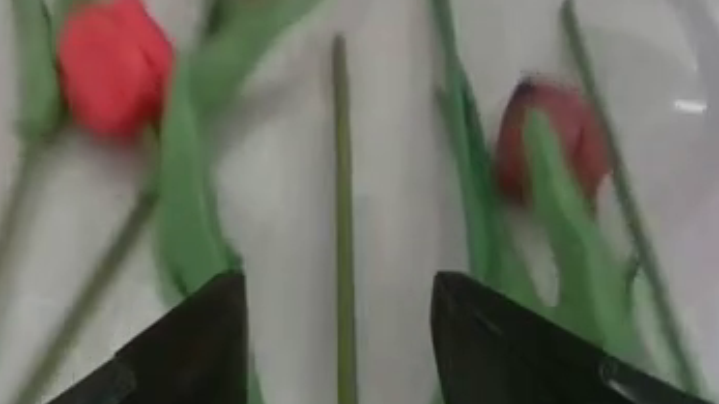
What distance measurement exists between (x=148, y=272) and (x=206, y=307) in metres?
0.10

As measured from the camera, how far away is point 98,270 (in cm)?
18.3

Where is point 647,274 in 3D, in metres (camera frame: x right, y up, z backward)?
(0.085, -0.021, -0.211)

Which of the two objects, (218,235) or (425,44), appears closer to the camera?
(218,235)

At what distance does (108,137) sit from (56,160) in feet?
0.06

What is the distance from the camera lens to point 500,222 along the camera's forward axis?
0.685ft

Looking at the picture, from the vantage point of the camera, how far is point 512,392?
8.0 centimetres

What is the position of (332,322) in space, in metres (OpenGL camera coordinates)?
(-0.008, -0.033, -0.186)

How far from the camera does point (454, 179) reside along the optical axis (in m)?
0.22

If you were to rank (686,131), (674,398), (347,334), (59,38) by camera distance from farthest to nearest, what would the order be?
1. (686,131)
2. (59,38)
3. (347,334)
4. (674,398)

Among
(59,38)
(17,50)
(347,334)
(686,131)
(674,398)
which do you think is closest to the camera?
(674,398)

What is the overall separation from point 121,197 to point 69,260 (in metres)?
0.03

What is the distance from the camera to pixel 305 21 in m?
0.26

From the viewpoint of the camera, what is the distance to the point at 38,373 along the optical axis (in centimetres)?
16.3

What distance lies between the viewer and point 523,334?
3.30 inches

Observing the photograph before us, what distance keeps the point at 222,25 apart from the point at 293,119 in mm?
50

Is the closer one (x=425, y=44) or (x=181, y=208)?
(x=181, y=208)

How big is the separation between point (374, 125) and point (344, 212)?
0.128ft

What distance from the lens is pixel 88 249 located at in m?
0.19

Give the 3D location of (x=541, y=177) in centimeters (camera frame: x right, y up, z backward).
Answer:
(4.5, 0.6, -17.4)

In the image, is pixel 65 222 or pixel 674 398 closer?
pixel 674 398

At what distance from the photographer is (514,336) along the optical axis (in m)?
0.08

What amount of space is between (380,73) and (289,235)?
79 mm
